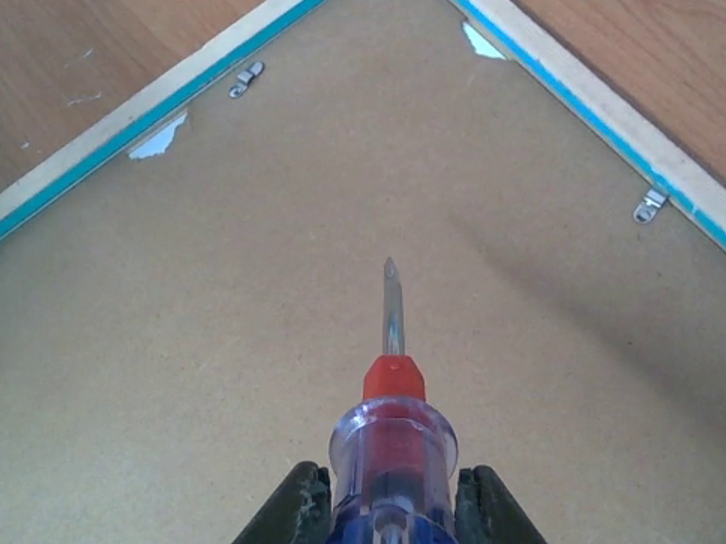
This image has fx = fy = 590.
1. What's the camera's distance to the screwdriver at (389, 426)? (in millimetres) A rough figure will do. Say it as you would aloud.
one hundred nine millimetres
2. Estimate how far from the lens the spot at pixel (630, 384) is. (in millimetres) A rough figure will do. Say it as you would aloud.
two hundred twenty-seven millimetres
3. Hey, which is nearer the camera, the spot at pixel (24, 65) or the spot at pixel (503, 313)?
the spot at pixel (503, 313)
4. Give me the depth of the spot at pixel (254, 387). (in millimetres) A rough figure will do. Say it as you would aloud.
two hundred fifty-five millimetres
